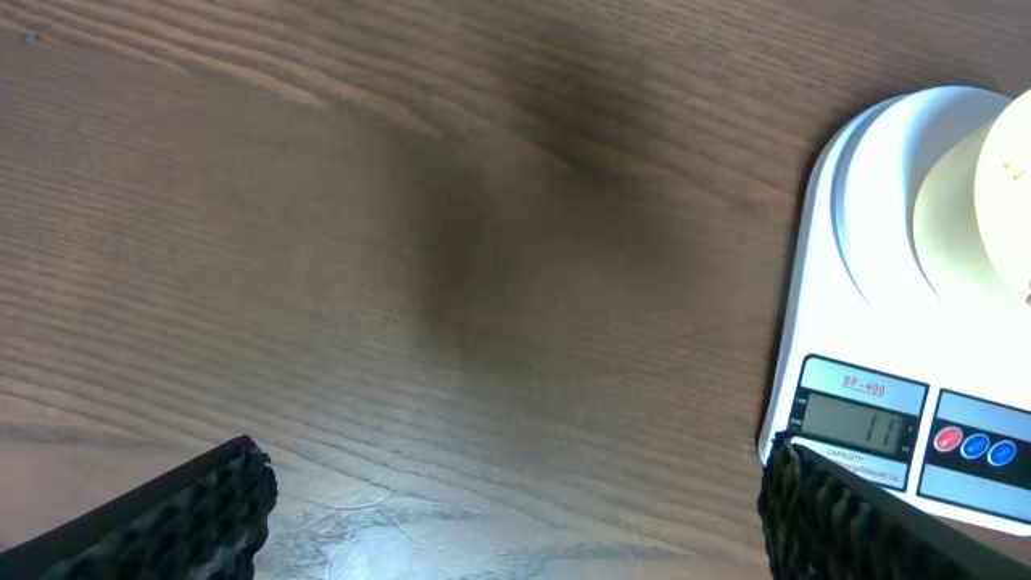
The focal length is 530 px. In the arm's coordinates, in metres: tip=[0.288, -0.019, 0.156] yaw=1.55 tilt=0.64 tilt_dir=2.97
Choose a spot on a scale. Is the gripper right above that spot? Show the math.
Scale: pixel (899, 395)
Going straight down, the gripper lands at: (478, 418)
Offset right in the picture ≈ 0.208 m
Offset up in the picture ≈ 0.012 m
Picture right, in the arm's axes = (cos(yaw), sin(yaw)) = (cos(1.55), sin(1.55)) = (0.021, 1.000)
Picture up, in the arm's axes = (-sin(yaw), cos(yaw)) = (-1.000, 0.021)
Move = offset right * picture right + offset up * picture up = 0.208 * (0.021, 1.000) + 0.012 * (-1.000, 0.021) = (-0.008, 0.208) m
Goal = tip + move = (0.288, -0.019) + (-0.008, 0.208) = (0.280, 0.189) m
Distance to move = sqrt((-0.008)^2 + 0.208^2) = 0.208 m
Lined up (within 0.02 m)? 0.208 >= 0.02, so no
